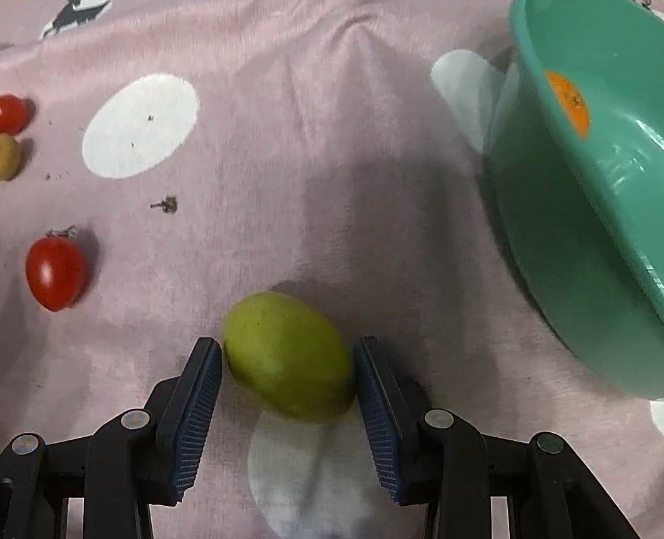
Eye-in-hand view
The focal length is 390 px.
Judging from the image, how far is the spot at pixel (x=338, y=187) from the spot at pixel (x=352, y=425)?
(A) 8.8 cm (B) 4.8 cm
(A)
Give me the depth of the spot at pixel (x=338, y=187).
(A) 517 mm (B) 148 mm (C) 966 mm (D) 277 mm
(B)
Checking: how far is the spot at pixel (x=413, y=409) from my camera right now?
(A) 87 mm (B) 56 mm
(A)
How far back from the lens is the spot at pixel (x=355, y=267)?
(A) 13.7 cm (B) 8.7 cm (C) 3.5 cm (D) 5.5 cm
(A)
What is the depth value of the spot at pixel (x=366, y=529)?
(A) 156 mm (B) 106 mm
(B)
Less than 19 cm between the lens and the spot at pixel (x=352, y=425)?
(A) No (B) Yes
(B)
